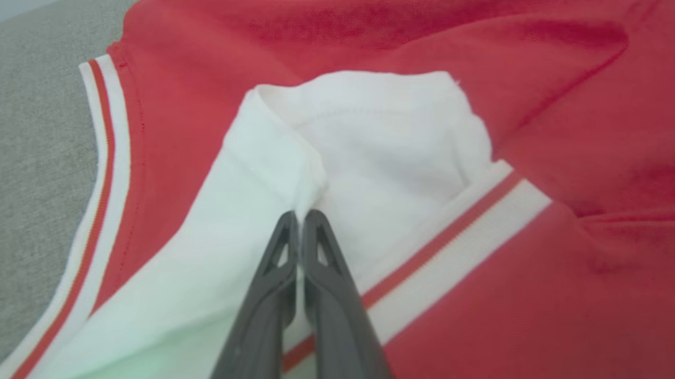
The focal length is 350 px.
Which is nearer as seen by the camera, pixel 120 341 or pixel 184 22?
pixel 120 341

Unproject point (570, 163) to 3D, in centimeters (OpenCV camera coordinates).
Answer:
(8.0, -0.9, 12.9)

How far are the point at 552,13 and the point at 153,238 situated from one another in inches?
7.33

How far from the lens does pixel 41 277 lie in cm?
10.6

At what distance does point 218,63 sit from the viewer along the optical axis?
0.151 m

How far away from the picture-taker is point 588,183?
4.89 inches

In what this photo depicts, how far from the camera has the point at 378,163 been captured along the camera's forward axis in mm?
124

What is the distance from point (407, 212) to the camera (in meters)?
0.116

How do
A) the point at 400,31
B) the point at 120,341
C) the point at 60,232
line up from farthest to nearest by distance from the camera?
1. the point at 400,31
2. the point at 60,232
3. the point at 120,341

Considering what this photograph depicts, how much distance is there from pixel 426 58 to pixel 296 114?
64 millimetres

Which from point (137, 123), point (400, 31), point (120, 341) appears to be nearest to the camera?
point (120, 341)

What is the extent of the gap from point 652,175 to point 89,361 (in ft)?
0.621

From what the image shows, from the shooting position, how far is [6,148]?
136 mm

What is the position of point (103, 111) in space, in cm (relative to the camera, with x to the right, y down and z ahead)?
(-10.2, -3.5, 14.2)

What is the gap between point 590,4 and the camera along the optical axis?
0.160 meters

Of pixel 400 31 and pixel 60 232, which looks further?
pixel 400 31

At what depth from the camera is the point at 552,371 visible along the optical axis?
3.78 inches

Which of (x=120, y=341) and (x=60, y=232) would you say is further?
(x=60, y=232)

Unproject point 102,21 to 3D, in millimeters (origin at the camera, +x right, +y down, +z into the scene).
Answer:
(-138, -100, 193)

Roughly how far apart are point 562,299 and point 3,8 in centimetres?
52.5

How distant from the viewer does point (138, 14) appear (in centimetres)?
15.7

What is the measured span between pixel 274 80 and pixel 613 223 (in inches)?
5.12

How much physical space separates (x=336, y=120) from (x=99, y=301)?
0.102m
